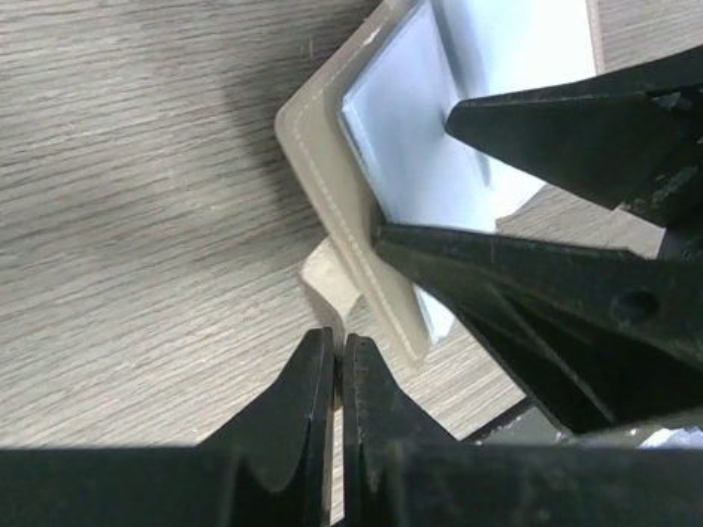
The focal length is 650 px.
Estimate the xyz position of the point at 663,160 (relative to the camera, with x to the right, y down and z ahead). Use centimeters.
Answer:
(8.8, -2.9, 18.1)

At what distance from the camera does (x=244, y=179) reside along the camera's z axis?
7.45 inches

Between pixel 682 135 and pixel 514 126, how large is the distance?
0.046 m

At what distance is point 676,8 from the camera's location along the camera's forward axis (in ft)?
0.992

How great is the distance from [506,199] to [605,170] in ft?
0.196

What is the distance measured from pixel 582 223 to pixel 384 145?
0.164 metres

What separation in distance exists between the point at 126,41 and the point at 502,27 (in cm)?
12.5

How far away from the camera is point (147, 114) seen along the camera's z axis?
6.48 inches

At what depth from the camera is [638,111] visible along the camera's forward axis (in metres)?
0.170

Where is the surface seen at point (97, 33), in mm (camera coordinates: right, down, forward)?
(-60, -54, 151)

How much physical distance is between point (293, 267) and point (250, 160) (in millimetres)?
41

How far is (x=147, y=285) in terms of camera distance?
7.14 inches

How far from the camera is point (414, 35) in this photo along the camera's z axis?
7.56 inches

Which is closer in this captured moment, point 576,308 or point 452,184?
point 576,308

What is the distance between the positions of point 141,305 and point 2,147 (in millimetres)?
56

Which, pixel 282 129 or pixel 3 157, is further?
pixel 282 129

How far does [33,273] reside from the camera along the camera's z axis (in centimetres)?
16.1

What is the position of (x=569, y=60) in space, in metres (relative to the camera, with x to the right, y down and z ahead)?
(0.085, -0.079, 0.251)

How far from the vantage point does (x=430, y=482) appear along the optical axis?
3.3 cm

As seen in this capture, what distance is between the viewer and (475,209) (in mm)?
234

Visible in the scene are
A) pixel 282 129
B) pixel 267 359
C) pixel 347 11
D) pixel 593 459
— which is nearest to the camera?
pixel 593 459

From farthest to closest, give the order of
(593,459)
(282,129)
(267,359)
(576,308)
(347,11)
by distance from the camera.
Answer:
(267,359) → (347,11) → (282,129) → (576,308) → (593,459)
